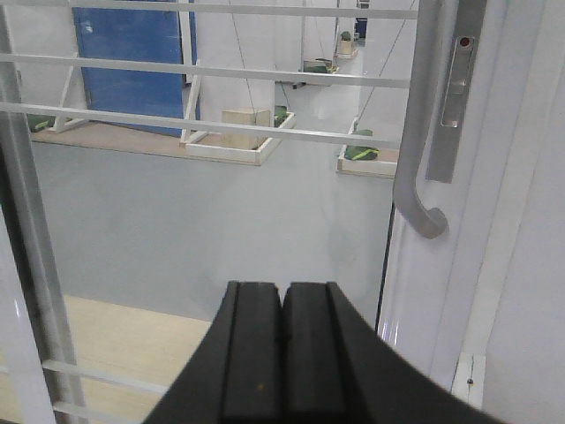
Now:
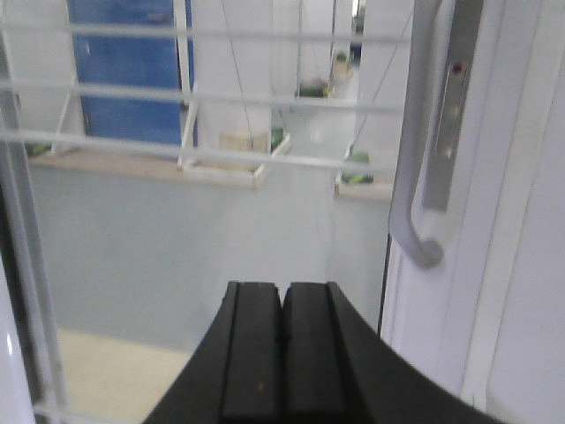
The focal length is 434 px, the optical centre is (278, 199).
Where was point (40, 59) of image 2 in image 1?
[38, 34]
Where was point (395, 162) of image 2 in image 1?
[399, 137]
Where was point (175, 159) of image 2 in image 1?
[177, 135]
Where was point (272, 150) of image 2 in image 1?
[275, 127]
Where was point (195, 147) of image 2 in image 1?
[198, 123]
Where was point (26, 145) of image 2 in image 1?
[29, 119]
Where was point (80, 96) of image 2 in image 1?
[82, 73]
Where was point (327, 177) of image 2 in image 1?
[330, 154]
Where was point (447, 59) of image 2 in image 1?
[454, 31]
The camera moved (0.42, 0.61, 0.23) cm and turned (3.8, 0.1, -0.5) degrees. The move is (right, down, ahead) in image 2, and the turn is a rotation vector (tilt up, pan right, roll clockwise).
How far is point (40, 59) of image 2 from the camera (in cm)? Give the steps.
Same point in image 1: (38, 34)
Lens distortion: small
Corrected for the turn = (38, 34) rotated by (-3.8, -0.1, 0.5) degrees = (44, 64)
Parallax in y = 64 - 59 = 5 px, too small to triangulate
Estimated depth ~ 55.2 cm
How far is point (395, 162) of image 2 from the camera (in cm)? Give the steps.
Same point in image 1: (399, 137)
Lens distortion: small
Corrected for the turn = (399, 137) rotated by (-3.8, -0.1, 0.5) degrees = (398, 167)
Parallax in y = 167 - 162 = 5 px, too small to triangulate
Estimated depth ~ 48.6 cm
